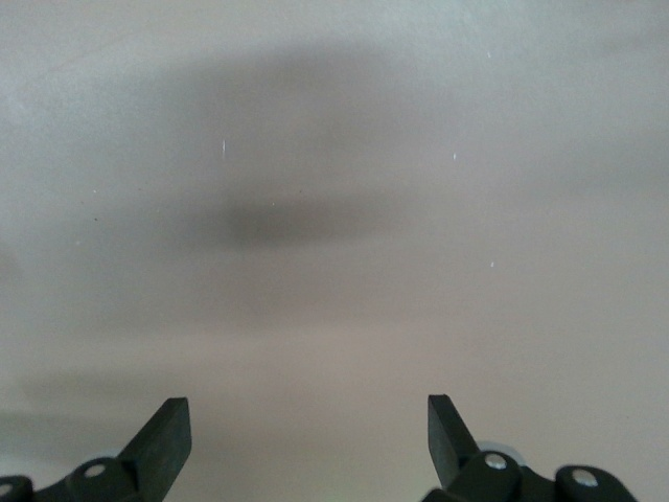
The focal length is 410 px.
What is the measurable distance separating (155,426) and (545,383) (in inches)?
16.68

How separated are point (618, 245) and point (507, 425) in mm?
237

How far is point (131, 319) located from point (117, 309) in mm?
18

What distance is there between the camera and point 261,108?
32.8cm

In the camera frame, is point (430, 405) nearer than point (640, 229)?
Yes

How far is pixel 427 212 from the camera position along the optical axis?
0.357 meters

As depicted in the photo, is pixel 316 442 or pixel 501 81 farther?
pixel 316 442

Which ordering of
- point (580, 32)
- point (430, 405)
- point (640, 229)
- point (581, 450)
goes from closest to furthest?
point (430, 405) < point (580, 32) < point (640, 229) < point (581, 450)

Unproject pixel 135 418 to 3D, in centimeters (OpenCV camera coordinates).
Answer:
(-25.6, 21.0, 50.8)

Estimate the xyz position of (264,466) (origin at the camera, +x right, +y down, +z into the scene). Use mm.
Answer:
(-95, 282, 529)

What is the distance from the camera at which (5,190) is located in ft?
1.249

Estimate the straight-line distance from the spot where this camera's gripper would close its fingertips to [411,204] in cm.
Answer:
22.9

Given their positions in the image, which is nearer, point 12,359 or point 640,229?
point 640,229

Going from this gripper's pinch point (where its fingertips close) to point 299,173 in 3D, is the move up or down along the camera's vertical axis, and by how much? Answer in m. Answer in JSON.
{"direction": "up", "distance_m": 0.129}

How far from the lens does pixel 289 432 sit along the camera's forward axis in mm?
496

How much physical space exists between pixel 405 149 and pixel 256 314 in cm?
22.2

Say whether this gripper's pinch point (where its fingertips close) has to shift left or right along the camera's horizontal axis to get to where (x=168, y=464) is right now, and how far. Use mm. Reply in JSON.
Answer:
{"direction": "left", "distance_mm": 44}

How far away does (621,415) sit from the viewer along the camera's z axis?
443mm

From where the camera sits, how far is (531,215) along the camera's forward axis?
1.149 feet

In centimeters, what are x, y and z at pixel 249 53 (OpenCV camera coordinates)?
(-6.8, -15.4, 31.1)

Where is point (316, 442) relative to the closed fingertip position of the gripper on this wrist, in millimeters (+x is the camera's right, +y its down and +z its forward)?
(-15, 177, 337)

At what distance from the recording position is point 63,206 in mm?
383

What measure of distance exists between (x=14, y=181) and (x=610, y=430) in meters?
0.673

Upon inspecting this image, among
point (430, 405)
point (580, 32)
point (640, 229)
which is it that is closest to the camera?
point (430, 405)

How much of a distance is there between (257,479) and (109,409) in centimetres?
21.3

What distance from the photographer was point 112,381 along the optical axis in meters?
0.481

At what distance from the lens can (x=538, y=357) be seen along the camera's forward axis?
41.6 cm
